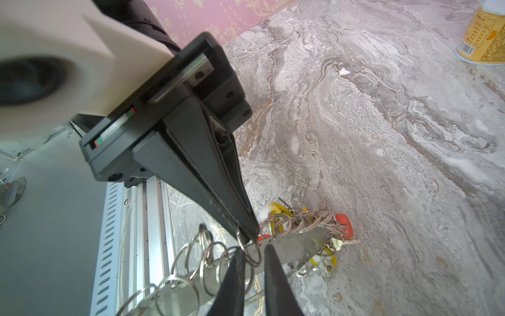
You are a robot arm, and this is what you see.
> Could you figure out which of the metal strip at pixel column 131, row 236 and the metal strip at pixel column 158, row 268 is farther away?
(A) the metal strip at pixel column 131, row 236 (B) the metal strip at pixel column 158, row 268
A
